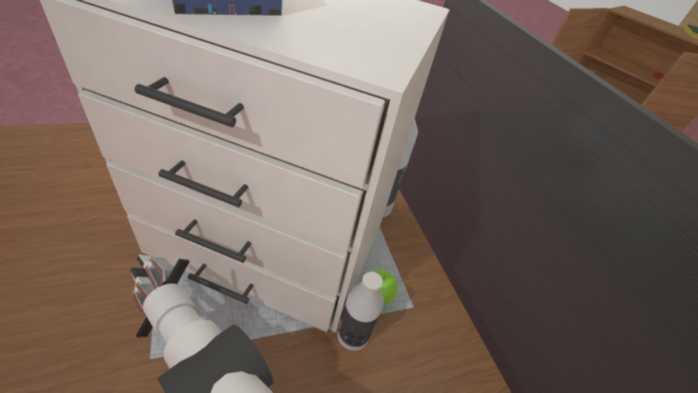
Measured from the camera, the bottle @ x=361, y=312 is 57 centimeters away.
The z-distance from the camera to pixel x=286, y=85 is 36 centimeters.
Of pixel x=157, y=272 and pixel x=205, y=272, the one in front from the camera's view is pixel x=157, y=272.
